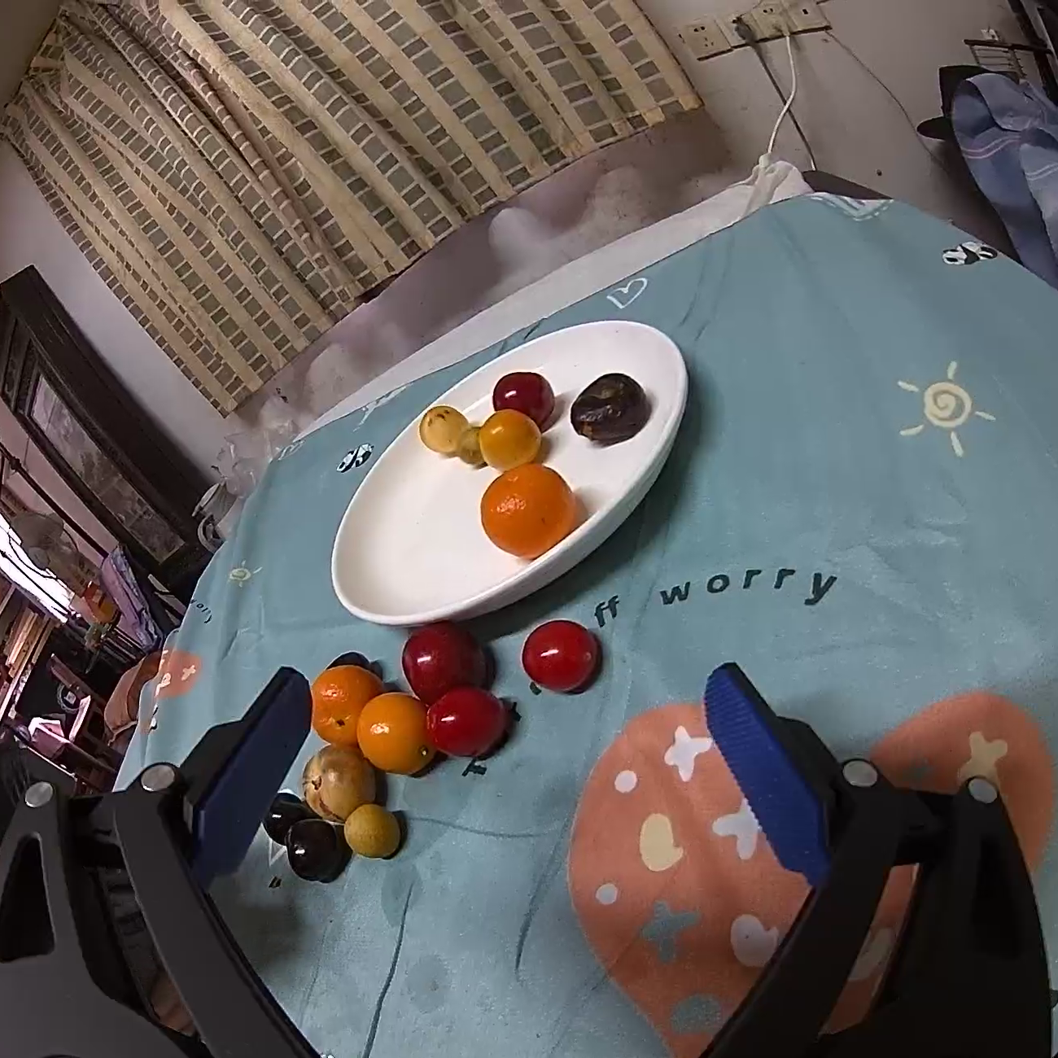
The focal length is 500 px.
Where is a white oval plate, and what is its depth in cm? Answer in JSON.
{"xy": [417, 556], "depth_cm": 32.5}
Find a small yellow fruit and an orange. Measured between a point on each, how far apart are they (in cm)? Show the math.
Small yellow fruit: at (371, 828), depth: about 18.0 cm
Orange: at (529, 509), depth: about 22.8 cm
Gap in the image plane: about 15.2 cm
Depth gap = 22.8 - 18.0 = 4.8 cm
Straight-line distance = sqrt(gap in the image plane^2 + depth gap^2) = sqrt(15.2^2 + 4.8^2) = 15.9 cm
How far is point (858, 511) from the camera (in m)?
0.152
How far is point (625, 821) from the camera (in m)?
0.143
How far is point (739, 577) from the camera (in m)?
0.179
